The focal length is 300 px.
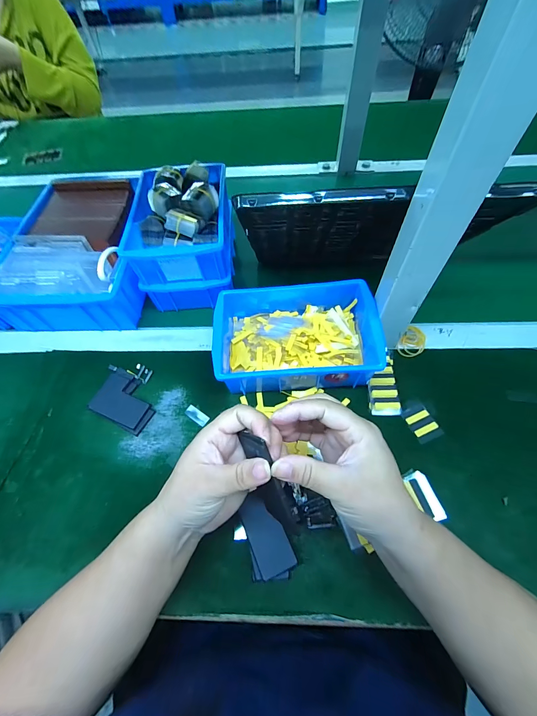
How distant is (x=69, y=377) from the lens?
41.9 centimetres

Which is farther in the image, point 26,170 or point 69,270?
point 26,170

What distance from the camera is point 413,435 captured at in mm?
358

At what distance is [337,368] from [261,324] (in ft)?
0.42

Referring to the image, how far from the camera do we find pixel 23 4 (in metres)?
0.85

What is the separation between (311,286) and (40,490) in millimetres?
413

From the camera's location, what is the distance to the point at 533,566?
28.9 centimetres

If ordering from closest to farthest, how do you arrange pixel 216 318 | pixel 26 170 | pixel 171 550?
1. pixel 171 550
2. pixel 216 318
3. pixel 26 170

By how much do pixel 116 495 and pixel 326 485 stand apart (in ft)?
0.86

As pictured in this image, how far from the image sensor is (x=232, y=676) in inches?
8.70

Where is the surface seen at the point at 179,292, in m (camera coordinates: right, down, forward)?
(-0.132, -0.096, 0.442)

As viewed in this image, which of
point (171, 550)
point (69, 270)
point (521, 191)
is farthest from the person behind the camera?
point (69, 270)

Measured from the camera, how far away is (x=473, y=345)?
1.356 ft

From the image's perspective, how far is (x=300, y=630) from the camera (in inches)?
11.13

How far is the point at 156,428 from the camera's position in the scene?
0.38m

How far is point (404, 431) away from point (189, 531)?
10.33 inches

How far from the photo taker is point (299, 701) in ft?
0.67

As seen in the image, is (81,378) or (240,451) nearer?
(240,451)

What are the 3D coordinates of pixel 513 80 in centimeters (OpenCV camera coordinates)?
(13.9, -15.8, 17.0)

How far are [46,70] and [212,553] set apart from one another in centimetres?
134.3

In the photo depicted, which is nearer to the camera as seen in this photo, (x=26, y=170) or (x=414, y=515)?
(x=414, y=515)

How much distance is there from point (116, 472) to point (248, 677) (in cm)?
23.7

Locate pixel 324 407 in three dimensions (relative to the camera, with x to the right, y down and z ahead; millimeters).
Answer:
(42, 37, 224)
